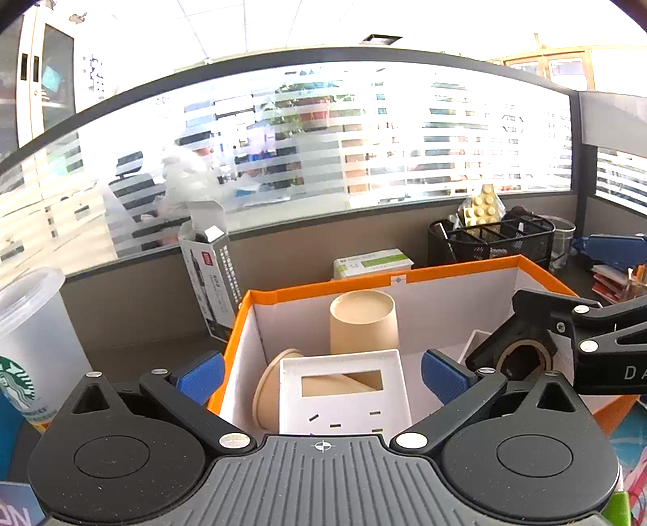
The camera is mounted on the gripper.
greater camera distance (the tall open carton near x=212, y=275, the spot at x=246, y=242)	the spot at x=246, y=242
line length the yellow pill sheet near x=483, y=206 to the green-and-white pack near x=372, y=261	20 centimeters
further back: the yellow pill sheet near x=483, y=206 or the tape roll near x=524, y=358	the yellow pill sheet
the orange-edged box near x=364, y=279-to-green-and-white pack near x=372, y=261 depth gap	11 centimeters
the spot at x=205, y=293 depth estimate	34 centimeters
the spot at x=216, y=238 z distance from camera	29 centimeters
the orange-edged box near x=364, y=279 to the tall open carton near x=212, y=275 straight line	16 centimeters
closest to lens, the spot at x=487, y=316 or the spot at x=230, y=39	the spot at x=487, y=316
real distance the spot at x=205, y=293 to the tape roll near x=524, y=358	34 centimeters
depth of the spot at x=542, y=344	18 centimeters
